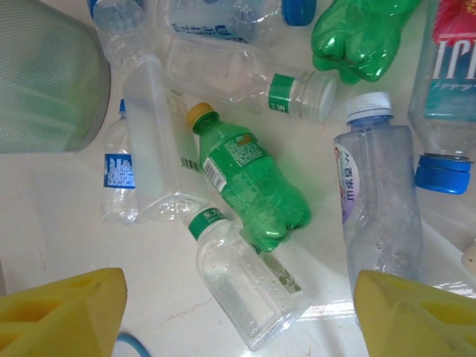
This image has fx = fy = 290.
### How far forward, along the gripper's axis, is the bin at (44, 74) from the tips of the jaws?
303 mm

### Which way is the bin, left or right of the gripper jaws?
Left

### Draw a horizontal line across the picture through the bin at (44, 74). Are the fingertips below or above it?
Below

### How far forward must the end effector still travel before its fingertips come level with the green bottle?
152 mm

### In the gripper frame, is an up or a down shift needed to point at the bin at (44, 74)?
Up

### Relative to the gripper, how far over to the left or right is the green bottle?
Right 11 mm

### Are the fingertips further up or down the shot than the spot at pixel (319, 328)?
Up

